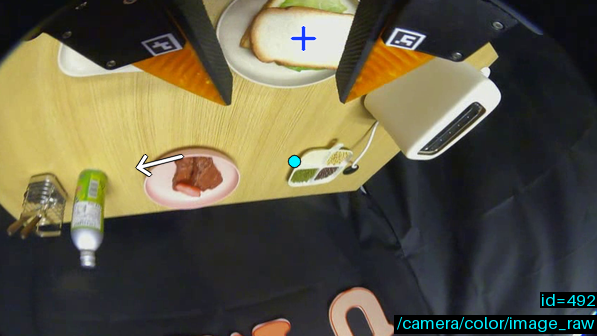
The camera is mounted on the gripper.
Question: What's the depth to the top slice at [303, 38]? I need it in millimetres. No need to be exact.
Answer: 240

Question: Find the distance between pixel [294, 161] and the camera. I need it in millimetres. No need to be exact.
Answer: 566

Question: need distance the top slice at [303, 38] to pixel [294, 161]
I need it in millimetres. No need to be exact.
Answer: 364

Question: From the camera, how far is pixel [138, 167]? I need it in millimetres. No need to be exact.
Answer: 372

